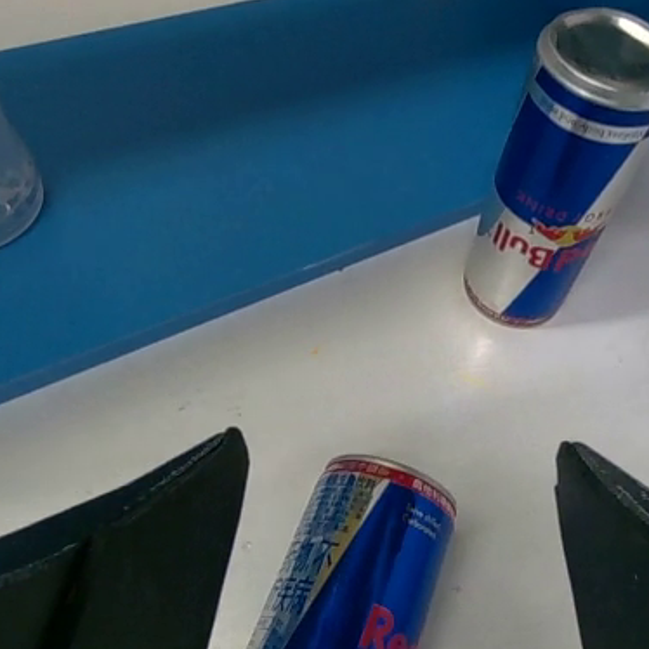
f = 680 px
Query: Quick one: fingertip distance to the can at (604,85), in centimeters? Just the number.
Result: 14.3
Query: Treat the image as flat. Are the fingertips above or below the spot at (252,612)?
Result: above
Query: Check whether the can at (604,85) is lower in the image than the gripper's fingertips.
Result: no
